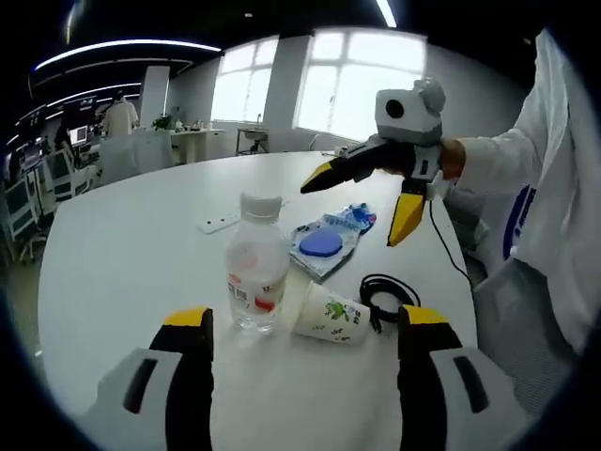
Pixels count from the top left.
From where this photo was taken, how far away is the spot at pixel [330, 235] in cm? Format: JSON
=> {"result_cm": 43.6}
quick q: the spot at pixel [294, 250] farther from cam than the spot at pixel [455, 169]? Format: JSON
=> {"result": true}
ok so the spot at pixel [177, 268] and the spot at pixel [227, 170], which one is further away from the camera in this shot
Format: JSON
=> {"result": "spot at pixel [227, 170]"}
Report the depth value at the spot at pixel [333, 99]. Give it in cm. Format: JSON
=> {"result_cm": 236.0}
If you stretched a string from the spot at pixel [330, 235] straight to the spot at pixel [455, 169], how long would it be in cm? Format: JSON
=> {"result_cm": 29.5}
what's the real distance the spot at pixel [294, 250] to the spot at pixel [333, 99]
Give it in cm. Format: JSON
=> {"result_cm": 270.5}
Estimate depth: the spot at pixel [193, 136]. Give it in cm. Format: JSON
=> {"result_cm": 295.0}
